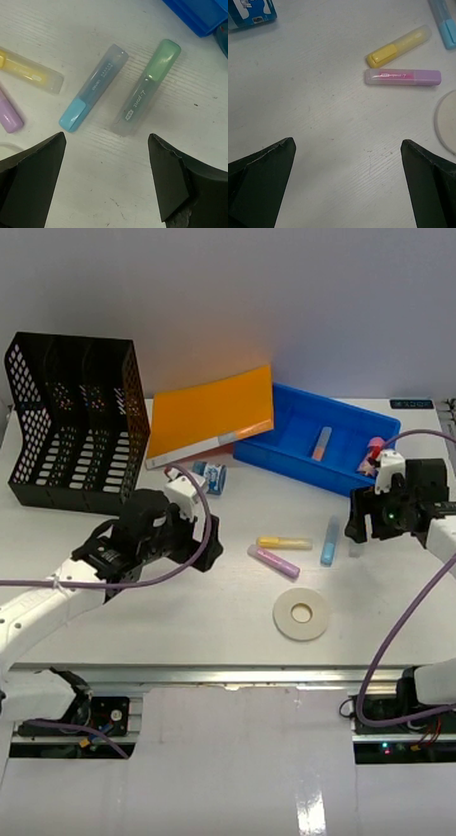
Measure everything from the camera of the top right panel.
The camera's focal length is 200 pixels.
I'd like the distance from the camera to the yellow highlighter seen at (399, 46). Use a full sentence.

The estimated depth of the yellow highlighter seen at (399, 46) from the camera is 0.297 m.

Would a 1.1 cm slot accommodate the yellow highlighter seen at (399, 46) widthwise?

no

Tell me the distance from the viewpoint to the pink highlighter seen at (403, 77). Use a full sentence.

The estimated depth of the pink highlighter seen at (403, 77) from the camera is 0.291 m.

